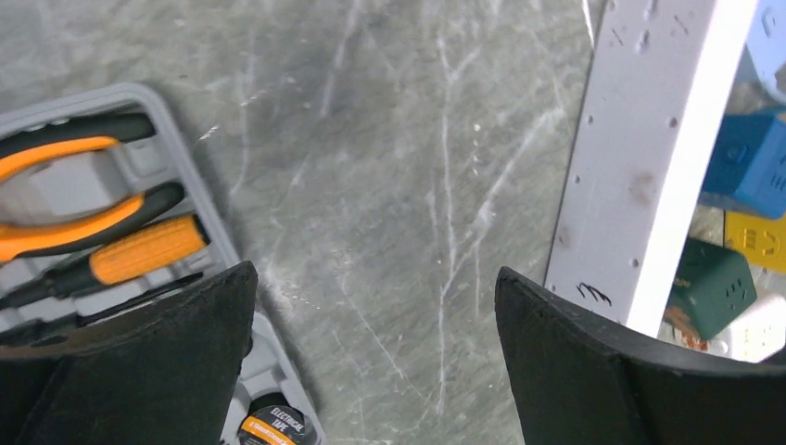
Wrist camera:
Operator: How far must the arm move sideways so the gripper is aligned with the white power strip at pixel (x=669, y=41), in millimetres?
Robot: That's 162 mm to the right.
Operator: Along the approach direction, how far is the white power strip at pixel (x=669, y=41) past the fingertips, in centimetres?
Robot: Roughly 14.2 cm ahead of the tips.
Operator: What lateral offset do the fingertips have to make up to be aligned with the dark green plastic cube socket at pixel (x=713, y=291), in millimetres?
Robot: Just about 246 mm to the right.
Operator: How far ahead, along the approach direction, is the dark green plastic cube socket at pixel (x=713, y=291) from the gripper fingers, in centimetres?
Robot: About 7.0 cm, forward only.
